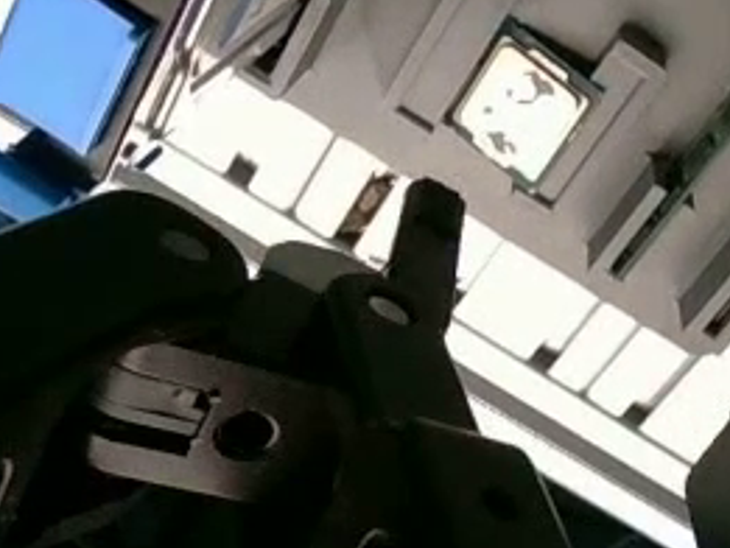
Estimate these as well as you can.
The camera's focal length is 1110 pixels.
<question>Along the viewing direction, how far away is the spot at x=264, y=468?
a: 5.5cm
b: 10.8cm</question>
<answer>b</answer>
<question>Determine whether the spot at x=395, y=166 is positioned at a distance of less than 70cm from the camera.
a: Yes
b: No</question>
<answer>a</answer>
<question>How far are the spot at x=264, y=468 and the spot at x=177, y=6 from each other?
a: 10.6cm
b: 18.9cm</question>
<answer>a</answer>
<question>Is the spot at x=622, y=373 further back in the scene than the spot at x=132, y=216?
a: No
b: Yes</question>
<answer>b</answer>
